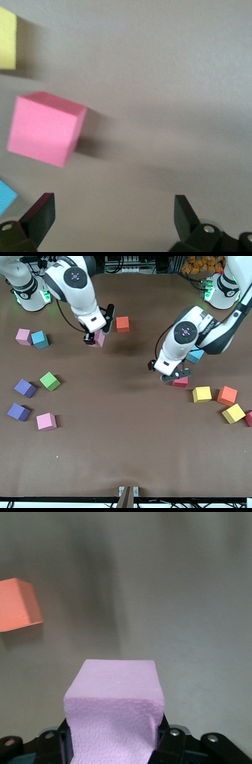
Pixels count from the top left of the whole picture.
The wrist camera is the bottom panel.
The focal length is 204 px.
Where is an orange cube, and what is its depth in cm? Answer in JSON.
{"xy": [7, 606], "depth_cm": 26.4}
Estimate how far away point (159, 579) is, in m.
0.310
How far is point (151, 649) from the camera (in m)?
0.324
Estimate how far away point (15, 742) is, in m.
0.105
